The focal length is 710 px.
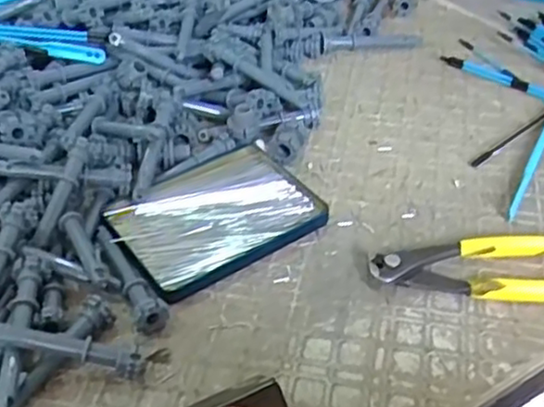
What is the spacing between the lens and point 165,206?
0.489m

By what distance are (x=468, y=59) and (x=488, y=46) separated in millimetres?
33

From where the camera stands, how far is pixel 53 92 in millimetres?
548

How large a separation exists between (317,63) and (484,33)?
167mm

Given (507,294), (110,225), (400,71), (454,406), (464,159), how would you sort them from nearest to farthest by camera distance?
1. (454,406)
2. (507,294)
3. (110,225)
4. (464,159)
5. (400,71)

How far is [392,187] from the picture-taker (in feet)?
1.670

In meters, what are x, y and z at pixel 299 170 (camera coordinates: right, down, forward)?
(0.021, -0.024, 0.525)

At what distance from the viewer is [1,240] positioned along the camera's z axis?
0.424 metres

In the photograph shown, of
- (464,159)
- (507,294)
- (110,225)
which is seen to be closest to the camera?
(507,294)

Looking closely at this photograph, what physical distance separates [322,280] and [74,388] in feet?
0.518

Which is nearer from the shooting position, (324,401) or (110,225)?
(324,401)

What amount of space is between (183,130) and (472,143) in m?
0.221

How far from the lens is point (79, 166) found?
471mm

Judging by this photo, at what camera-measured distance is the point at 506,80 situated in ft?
1.987

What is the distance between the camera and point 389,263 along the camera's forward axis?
0.436 m

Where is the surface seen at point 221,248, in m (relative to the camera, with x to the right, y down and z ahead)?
(-0.033, 0.029, 0.466)

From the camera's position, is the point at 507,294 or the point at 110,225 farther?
the point at 110,225

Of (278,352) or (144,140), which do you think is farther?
(144,140)

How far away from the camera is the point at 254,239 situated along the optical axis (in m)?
0.469

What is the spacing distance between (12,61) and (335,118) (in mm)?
251

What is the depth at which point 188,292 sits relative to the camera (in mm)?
438

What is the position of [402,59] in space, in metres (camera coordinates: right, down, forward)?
(0.118, -0.131, 0.640)

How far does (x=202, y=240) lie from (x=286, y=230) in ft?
0.184
